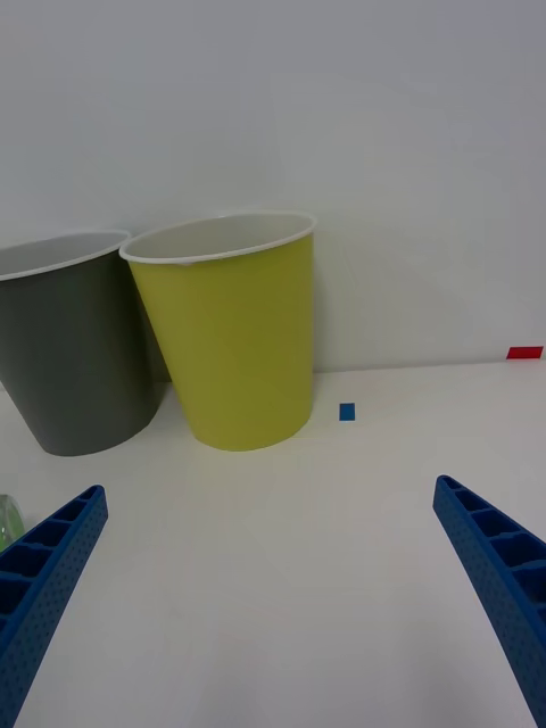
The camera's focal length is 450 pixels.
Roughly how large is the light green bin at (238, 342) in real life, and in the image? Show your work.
Real size ≈ 28.2 cm
Edges: (217, 217), (217, 447)
Apparent size = 447 − 217 = 230 px
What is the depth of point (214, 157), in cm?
52.8
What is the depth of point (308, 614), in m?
0.326
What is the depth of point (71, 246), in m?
0.607
